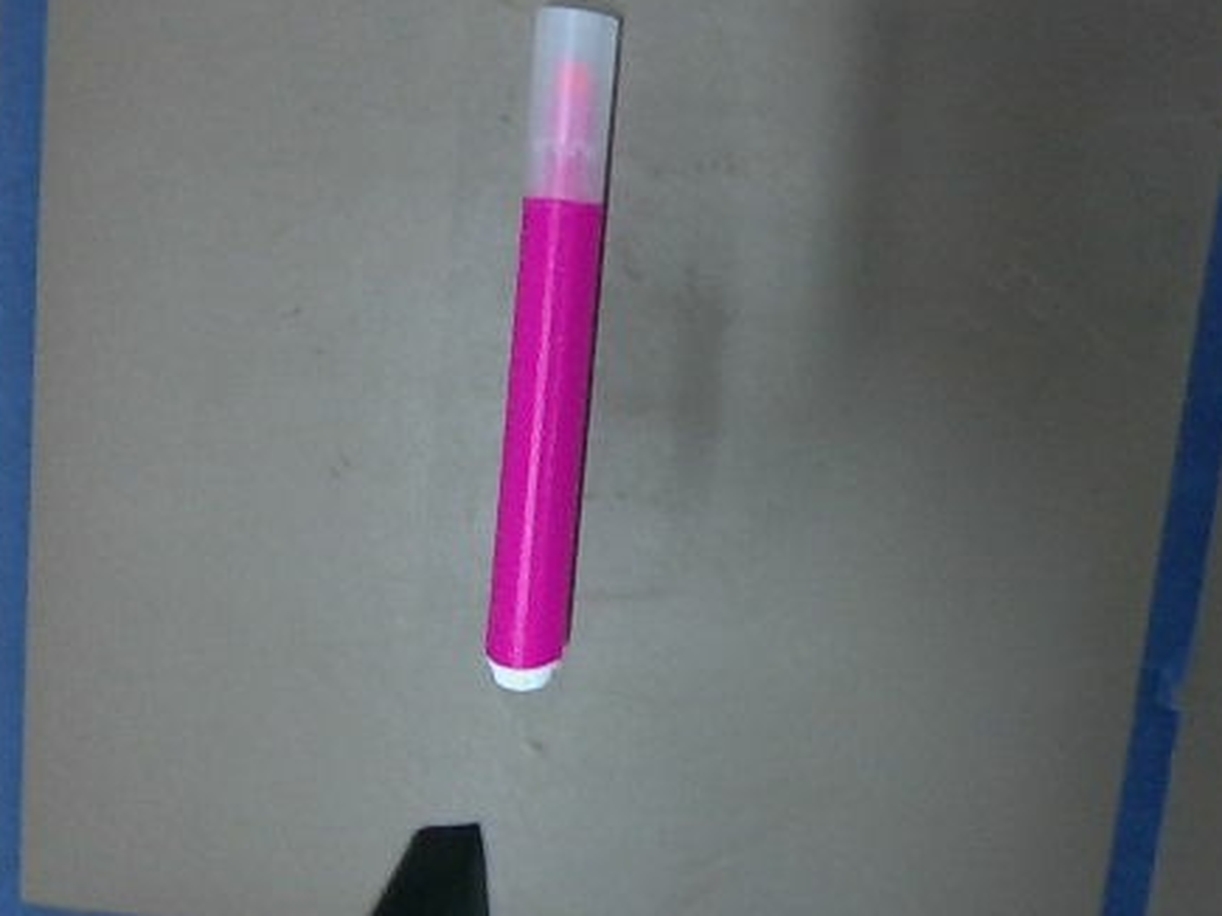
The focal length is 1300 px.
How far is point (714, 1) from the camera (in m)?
0.253
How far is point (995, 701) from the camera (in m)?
0.277
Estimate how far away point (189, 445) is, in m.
0.266
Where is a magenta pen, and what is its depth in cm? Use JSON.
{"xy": [577, 40], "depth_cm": 24.8}
